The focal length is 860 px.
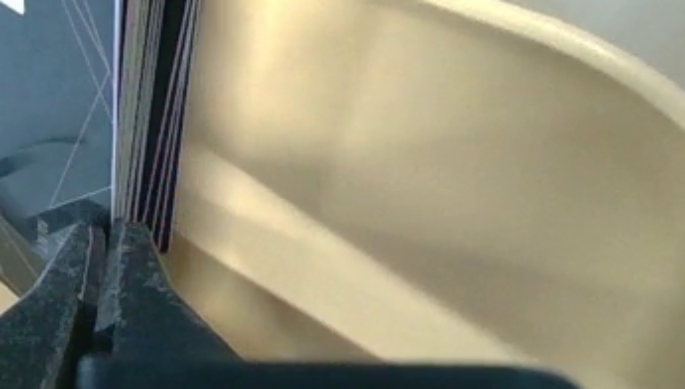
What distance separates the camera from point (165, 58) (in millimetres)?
153

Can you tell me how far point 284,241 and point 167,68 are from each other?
1.64 inches

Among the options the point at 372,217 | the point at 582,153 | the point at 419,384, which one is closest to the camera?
the point at 419,384

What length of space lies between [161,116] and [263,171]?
0.023 metres

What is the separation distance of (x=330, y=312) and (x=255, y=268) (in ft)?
0.061

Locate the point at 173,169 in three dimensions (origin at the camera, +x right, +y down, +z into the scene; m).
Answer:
(-0.034, -0.005, 0.170)

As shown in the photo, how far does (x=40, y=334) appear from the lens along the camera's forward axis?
0.288ft

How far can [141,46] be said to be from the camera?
14.4 centimetres

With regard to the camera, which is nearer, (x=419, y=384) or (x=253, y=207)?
(x=419, y=384)

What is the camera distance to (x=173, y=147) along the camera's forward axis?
0.167m

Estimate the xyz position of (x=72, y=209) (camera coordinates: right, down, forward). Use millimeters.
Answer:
(-51, 3, 159)

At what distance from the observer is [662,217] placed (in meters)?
0.136

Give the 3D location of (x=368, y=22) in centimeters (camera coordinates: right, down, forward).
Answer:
(0.4, -2.8, 14.2)

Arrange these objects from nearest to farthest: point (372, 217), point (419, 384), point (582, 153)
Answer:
point (419, 384), point (582, 153), point (372, 217)

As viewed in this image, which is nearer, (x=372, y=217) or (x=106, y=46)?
(x=106, y=46)

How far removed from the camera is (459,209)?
0.150m

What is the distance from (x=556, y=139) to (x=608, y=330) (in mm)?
32

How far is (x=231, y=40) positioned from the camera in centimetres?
15.7

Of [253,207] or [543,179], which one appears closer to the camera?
[543,179]

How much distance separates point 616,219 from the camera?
0.139 m

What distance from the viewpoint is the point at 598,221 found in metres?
0.141

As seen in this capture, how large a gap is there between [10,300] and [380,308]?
0.251ft
